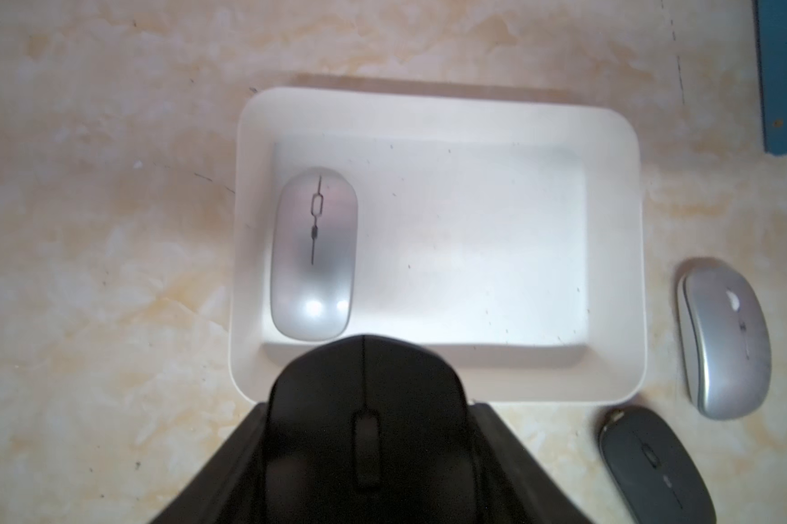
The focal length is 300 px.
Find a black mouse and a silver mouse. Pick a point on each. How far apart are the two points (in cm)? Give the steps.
Black mouse: pixel (655, 474), depth ≈ 21.2 cm
Silver mouse: pixel (318, 203), depth ≈ 20.8 cm
Offset across the image ≈ 29.5 cm
Depth offset = 21.2 − 20.8 = 0.4 cm
Total distance = √(offset across the image² + depth offset²) = √(29.5² + 0.4²) = 29.5 cm
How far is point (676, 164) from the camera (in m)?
0.26
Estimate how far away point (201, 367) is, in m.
0.22
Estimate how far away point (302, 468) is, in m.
0.07
